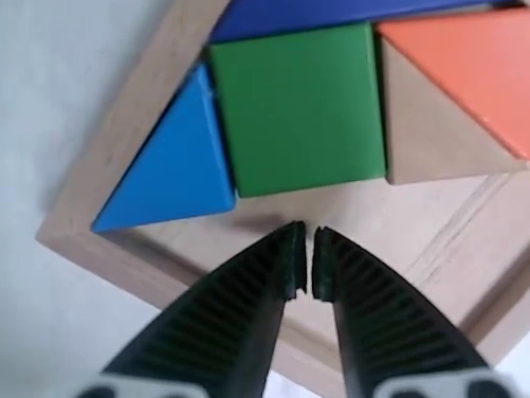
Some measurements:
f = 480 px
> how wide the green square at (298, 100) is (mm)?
36 millimeters.
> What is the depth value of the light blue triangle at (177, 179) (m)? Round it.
0.12 meters.
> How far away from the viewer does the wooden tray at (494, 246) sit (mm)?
133 millimeters.
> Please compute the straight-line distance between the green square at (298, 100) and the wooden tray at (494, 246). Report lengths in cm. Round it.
7 centimeters.
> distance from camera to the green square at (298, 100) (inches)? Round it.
4 inches.
